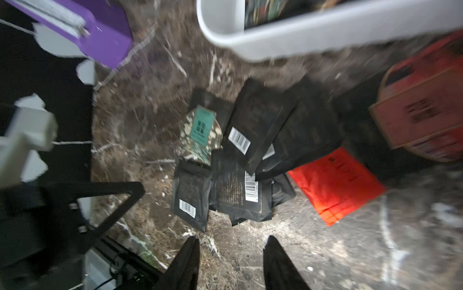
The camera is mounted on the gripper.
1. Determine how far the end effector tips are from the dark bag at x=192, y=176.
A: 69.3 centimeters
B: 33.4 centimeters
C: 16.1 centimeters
C
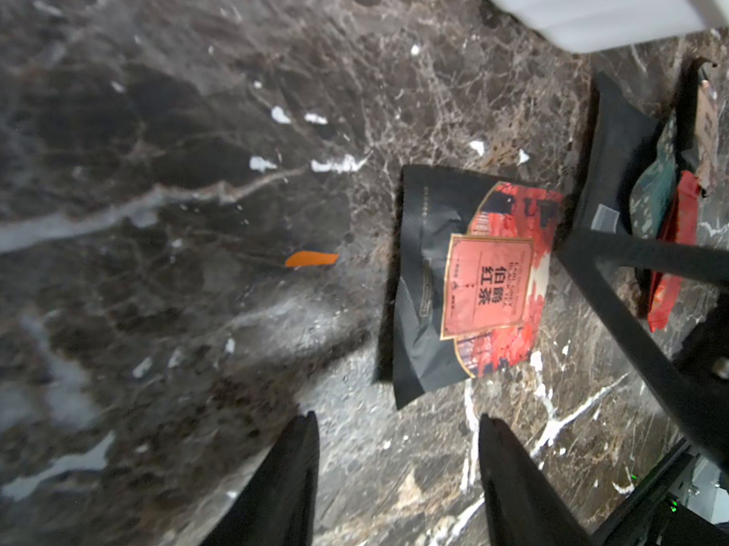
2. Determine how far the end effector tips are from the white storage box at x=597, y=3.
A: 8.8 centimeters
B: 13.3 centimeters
B
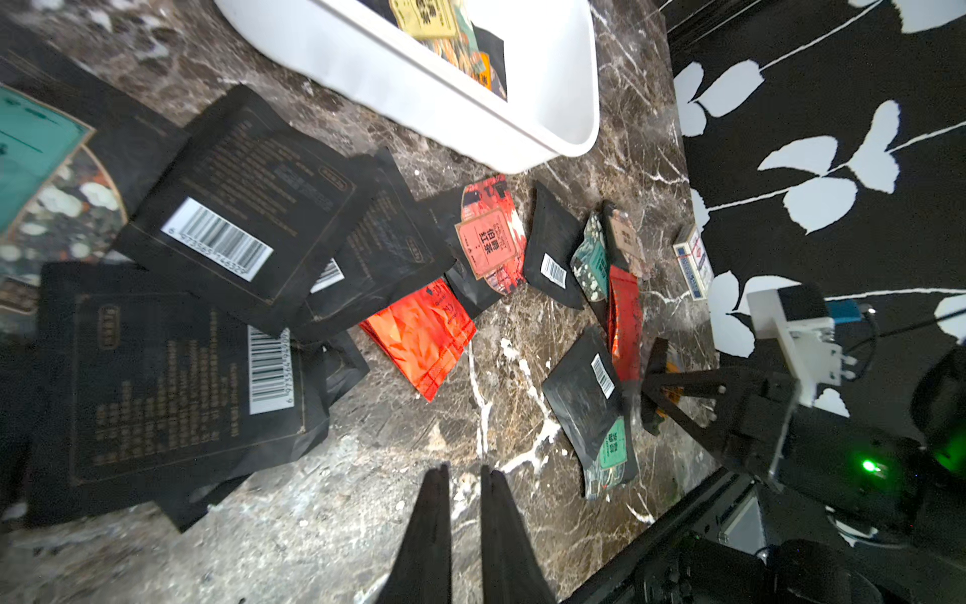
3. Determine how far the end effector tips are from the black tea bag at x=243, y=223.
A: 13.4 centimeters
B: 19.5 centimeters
A
